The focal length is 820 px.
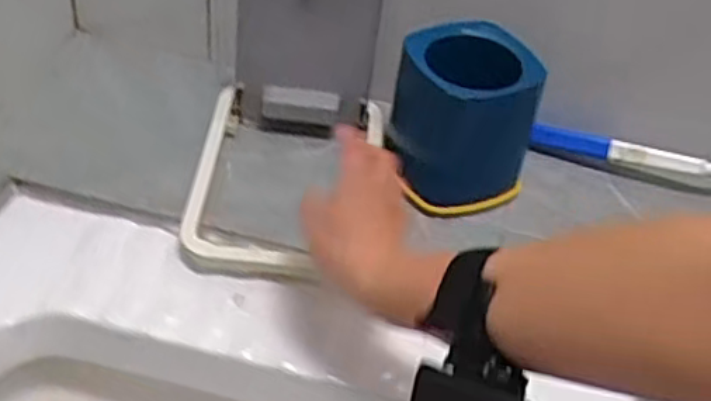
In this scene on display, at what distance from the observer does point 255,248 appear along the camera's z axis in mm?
644

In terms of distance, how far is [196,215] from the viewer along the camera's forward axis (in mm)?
669

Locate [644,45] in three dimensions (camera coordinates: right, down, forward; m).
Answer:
(0.251, -0.135, 0.712)

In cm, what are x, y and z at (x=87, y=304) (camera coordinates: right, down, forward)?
(-21.1, 8.2, 64.2)

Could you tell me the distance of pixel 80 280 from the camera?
0.657 metres

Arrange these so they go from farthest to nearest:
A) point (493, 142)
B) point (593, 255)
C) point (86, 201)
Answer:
1. point (493, 142)
2. point (86, 201)
3. point (593, 255)

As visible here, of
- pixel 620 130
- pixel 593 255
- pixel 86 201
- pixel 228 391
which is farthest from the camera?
pixel 620 130

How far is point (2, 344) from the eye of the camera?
0.563 m

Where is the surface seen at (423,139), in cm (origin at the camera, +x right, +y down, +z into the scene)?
(6.5, -5.7, 77.5)

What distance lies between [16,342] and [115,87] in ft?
0.969

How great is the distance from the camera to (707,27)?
69.8 centimetres

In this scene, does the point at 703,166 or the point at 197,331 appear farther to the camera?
the point at 703,166

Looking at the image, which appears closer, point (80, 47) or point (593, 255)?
point (593, 255)

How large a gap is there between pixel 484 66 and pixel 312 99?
0.154 metres

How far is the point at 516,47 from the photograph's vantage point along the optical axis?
681 millimetres

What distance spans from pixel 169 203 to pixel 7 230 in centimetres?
13.4

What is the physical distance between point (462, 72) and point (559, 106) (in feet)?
0.448

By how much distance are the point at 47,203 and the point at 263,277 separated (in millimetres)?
204

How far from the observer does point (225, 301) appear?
639mm

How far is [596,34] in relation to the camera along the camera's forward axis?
695 mm

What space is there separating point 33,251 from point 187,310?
0.460ft

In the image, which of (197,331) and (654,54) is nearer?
(197,331)

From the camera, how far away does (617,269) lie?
1.251ft
